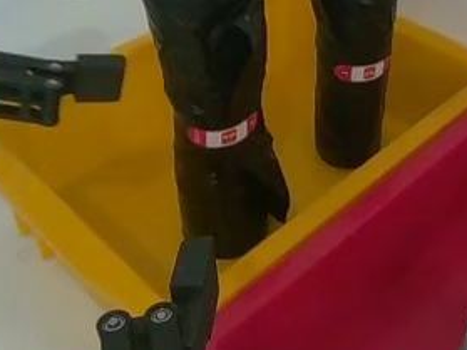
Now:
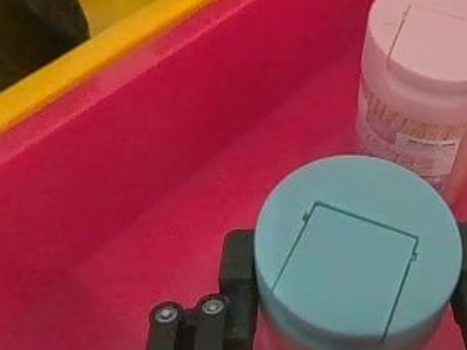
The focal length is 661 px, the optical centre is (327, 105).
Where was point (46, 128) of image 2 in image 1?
[297, 270]
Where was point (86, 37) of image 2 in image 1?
[282, 193]
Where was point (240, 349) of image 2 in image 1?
on the gripper
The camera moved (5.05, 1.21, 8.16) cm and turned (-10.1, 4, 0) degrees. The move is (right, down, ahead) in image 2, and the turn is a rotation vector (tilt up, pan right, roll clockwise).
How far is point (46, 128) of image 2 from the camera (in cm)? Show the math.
Match in image 1: (297, 270)
Lens distortion: small
Without the rotation = (297, 270) rotated by (10.1, -4, 0) degrees = (252, 151)
Shift in x = 252 - 46 = 206 px
Pixels from centre = 252 - 327 = -75 px
Depth = (focal length * move right - pixels from centre * move ahead) / shift = (661 * 5.05 - (-75) * 8.16) / 206 = (3338.05 - (-612)) / 206 = 3950.05 / 206 = 19.2 cm
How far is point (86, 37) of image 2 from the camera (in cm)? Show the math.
Match in image 1: (282, 193)
Lens distortion: small
Without the rotation = (282, 193) rotated by (10.1, -4, 0) degrees = (236, 76)
Shift in x = 236 - 86 = 150 px
Pixels from centre = 236 - 327 = -91 px
Depth = (focal length * move right - pixels from centre * move ahead) / shift = (661 * 5.05 - (-91) * 8.16) / 150 = (3338.05 - (-742.56)) / 150 = 4080.61 / 150 = 27.2 cm
